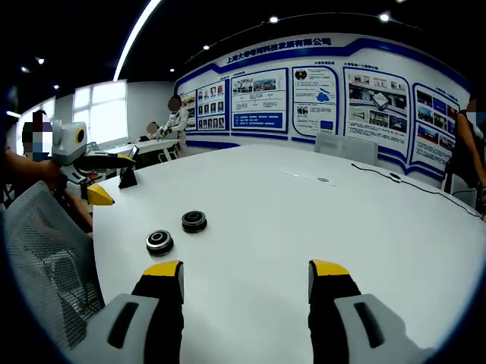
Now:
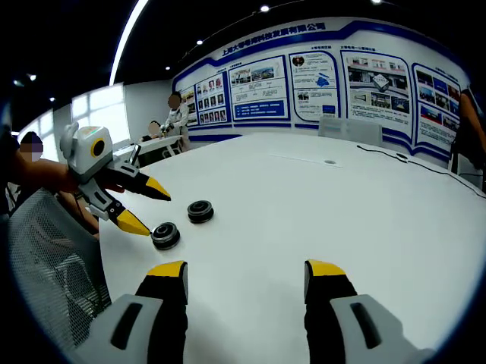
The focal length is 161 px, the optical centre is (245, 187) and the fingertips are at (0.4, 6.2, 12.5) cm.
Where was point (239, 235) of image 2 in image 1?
[231, 247]
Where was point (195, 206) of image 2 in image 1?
[189, 216]
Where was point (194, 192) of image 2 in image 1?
[188, 201]
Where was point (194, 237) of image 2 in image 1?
[188, 246]
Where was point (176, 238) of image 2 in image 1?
[170, 246]
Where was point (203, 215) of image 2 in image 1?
[197, 226]
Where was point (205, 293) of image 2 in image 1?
[197, 303]
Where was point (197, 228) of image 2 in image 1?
[190, 238]
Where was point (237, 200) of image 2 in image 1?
[230, 212]
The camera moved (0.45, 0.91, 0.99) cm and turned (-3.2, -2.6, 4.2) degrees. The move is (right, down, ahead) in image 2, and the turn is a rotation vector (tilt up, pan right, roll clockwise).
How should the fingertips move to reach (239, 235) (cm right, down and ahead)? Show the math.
In image 1: (231, 247)
Lens distortion: small
Without the rotation = (231, 247) rotated by (3.2, 2.6, -4.2) degrees = (243, 237)
Disparity in x = 243 − 239 = 4 px, too small to triangulate
Depth by eye ≈ 21.3 cm
Right of the camera ≈ -0.9 cm
Down from the camera ≈ 6.5 cm
From the fingertips = (right, down, depth) − fingertips = (-0.9, 6.5, 21.3) − (0.4, 6.2, 12.5) = (-1.3, 0.3, 8.8) cm
Between the fingers? no
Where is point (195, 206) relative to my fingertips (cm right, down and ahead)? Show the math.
In image 1: (189, 216)
Lens distortion: small
Without the rotation = (189, 216) rotated by (3.2, 2.6, -4.2) degrees = (199, 210)
Disparity in x = 199 − 195 = 4 px, too small to triangulate
Depth by eye ≈ 25.3 cm
Right of the camera ≈ -8.3 cm
Down from the camera ≈ 3.1 cm
From the fingertips = (right, down, depth) − fingertips = (-8.3, 3.1, 25.3) − (0.4, 6.2, 12.5) = (-8.7, -3.1, 12.8) cm
Between the fingers? no
